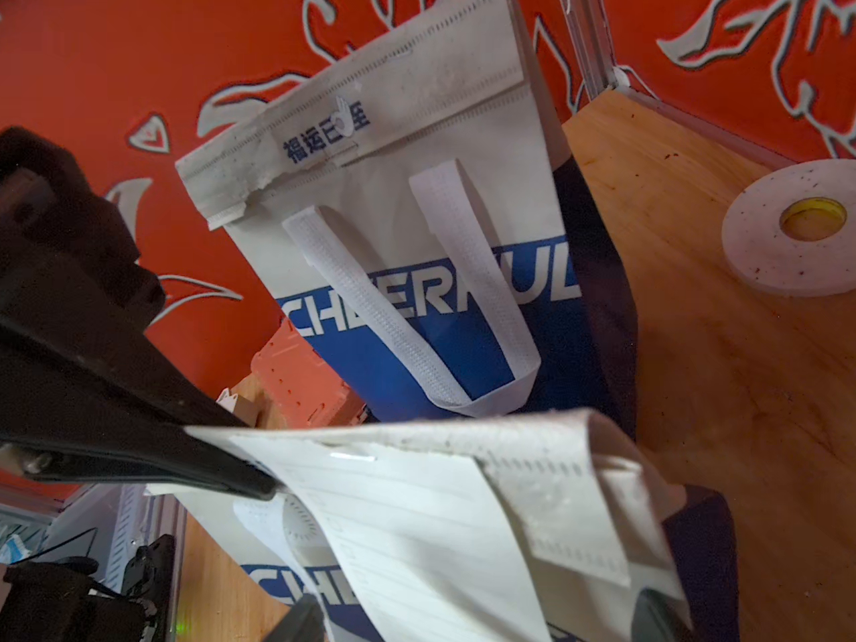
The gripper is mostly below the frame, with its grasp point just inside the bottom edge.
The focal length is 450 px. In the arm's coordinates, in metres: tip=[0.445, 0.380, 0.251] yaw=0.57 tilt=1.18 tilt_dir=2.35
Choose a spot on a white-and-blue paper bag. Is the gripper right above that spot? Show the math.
White-and-blue paper bag: pixel (477, 435)
Going straight down, the gripper lands at: (514, 631)
Gap right in the image ≈ 0.015 m (measured parallel to the ground, though from here the point appears left of the landing spot)
Gap up in the image ≈ 0.019 m
Image right, in the arm's axes = (cos(yaw), sin(yaw)) = (cos(0.57), sin(0.57)) = (0.842, 0.540)
Image up, in the arm's axes = (-sin(yaw), cos(yaw)) = (-0.540, 0.842)
Move = gap right × image right + gap up × image up = 0.015 × (0.842, 0.540) + 0.019 × (-0.540, 0.842) = (0.002, 0.024) m
New position = tip + move = (0.445, 0.380) + (0.002, 0.024) = (0.447, 0.404) m
Length of the move = √(0.002² + 0.024²) = 0.024 m
Lined up (within 0.02 m)? 0.024 ≥ 0.02, so no
